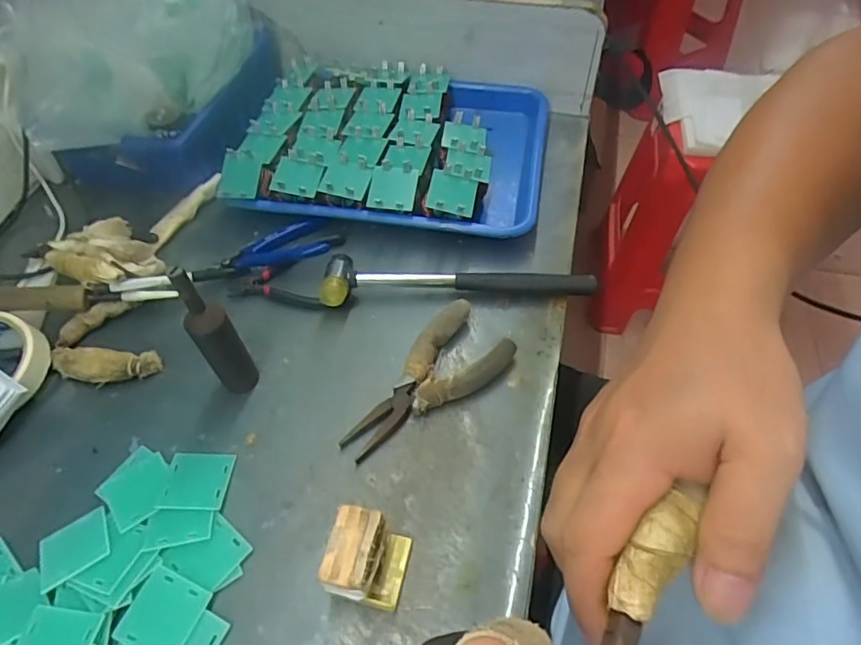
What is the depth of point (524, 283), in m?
0.488
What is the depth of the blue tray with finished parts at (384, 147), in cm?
60.6
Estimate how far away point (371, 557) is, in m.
0.332
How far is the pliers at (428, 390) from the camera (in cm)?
44.6
